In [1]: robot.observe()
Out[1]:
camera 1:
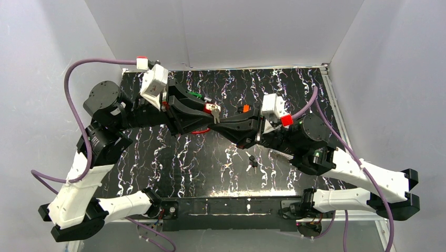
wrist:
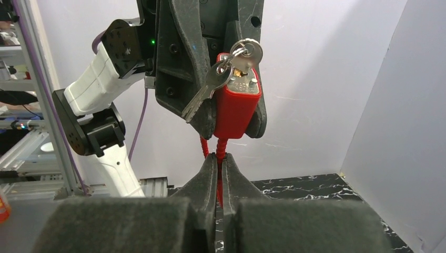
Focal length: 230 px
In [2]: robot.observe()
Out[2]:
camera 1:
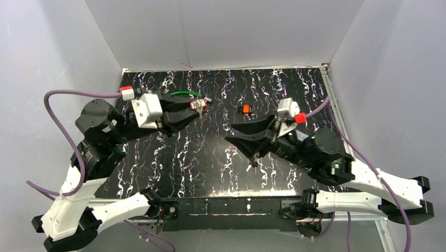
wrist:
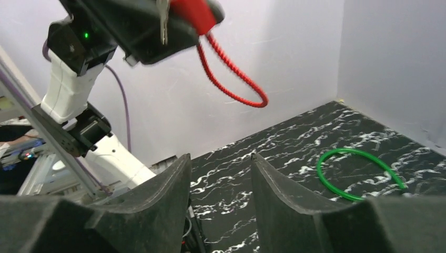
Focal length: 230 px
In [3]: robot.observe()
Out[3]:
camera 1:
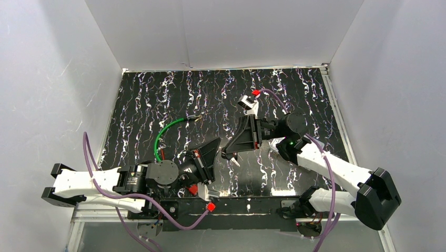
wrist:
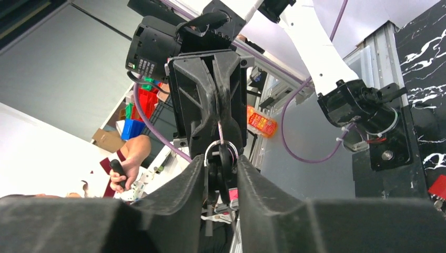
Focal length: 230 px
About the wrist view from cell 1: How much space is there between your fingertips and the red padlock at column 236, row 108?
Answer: 55 millimeters
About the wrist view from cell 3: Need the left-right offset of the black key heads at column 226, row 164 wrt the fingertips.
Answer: Right: 4 millimeters
